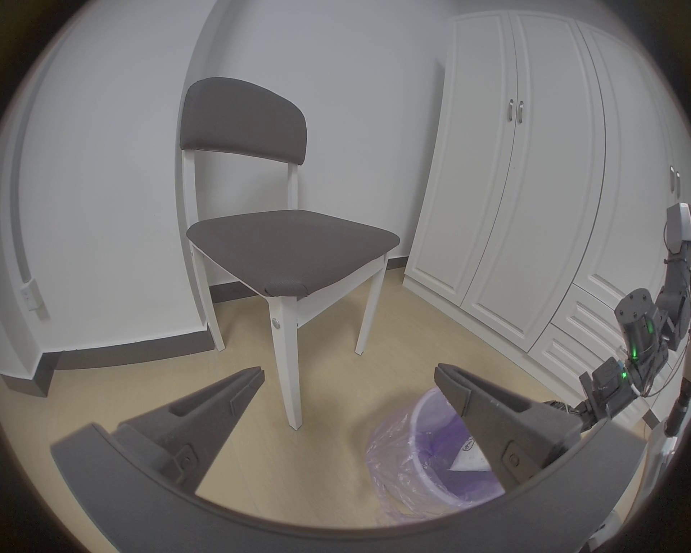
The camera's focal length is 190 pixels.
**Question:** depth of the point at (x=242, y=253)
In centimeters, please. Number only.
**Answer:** 22.6

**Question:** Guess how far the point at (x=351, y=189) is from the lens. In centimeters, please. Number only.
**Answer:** 89.5

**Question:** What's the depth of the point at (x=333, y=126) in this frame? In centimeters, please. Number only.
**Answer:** 68.6

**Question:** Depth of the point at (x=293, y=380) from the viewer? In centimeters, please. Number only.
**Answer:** 28.1

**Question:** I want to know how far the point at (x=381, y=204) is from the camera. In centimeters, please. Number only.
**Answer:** 104.6

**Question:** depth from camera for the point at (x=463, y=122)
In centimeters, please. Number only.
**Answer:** 63.0

